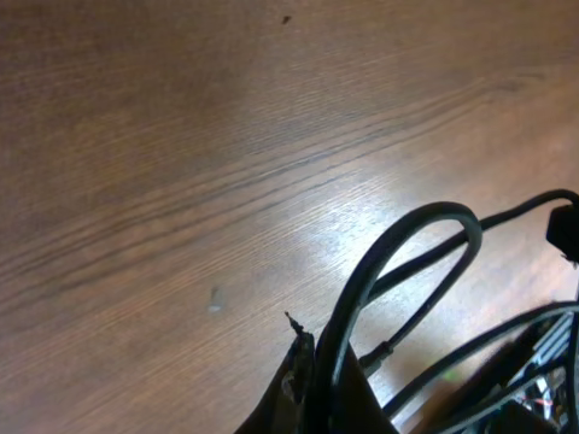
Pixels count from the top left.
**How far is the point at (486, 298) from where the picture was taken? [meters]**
around 0.426 m

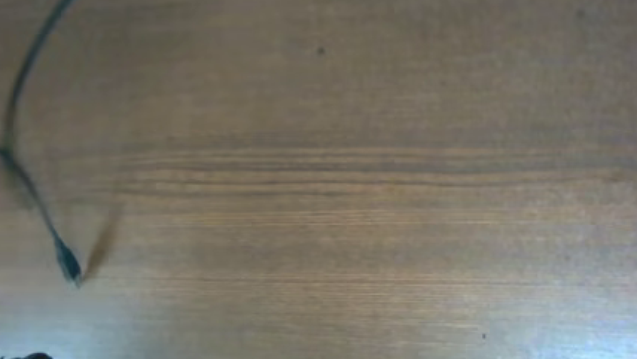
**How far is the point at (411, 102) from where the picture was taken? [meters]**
around 0.372 m

